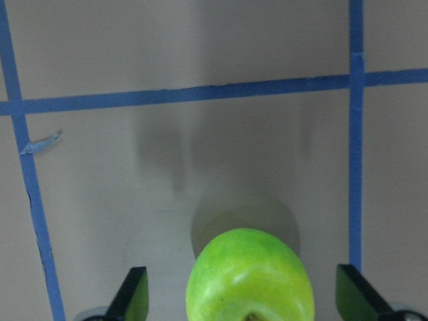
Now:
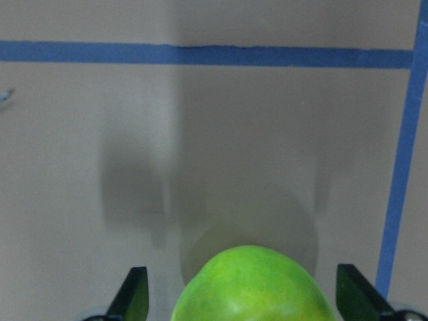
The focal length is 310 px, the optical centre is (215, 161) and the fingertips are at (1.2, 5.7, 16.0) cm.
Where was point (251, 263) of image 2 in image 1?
[234, 239]
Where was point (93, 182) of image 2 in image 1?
[127, 191]
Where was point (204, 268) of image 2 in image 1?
[204, 249]
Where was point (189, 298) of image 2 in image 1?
[194, 270]
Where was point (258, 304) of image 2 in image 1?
[237, 267]
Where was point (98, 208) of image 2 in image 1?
[130, 210]
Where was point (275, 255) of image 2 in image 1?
[254, 232]
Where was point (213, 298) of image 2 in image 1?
[208, 267]
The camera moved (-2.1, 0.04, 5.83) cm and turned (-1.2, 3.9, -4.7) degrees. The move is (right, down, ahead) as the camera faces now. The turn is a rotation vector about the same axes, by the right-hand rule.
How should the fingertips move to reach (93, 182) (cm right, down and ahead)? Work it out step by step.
Match in image 1: (127, 191)
Lens distortion: small
With the camera's turn undone = (127, 191) rotated by (1.2, -3.9, 4.7) degrees = (102, 177)
Disparity in x = 102 - 93 = 9 px, too small to triangulate
Depth ~ 16.8 cm
Right of the camera = (x - centre x) * depth / focal length = (93 - 215) * 16.8 / 310 = -6.6 cm
Down from the camera = (y - centre y) * depth / focal length = (182 - 161) * 16.8 / 310 = 1.1 cm
From the fingertips = (right, down, depth) - fingertips = (-6.6, 1.1, 16.8) - (1.2, 5.7, 16.0) = (-7.8, -4.6, 0.8) cm
Would the fingertips close on that exact spot? no
